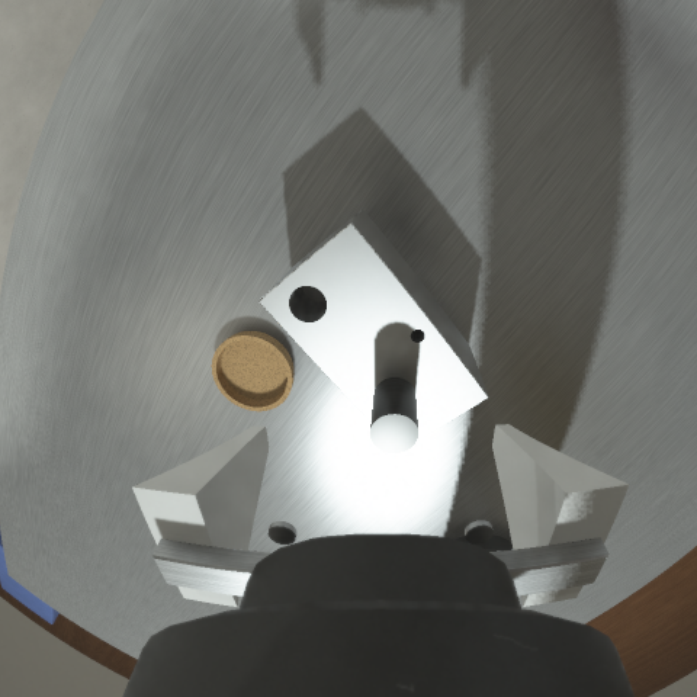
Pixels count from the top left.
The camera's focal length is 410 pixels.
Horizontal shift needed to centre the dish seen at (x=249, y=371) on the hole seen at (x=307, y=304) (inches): 3.4
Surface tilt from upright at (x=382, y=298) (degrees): 90
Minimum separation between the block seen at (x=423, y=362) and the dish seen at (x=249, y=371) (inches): 1.5
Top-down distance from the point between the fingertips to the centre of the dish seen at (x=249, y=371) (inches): 4.1
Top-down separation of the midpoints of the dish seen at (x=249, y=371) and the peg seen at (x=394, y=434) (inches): 3.8
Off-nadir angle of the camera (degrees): 25
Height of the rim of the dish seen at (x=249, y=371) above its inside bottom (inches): 0.3
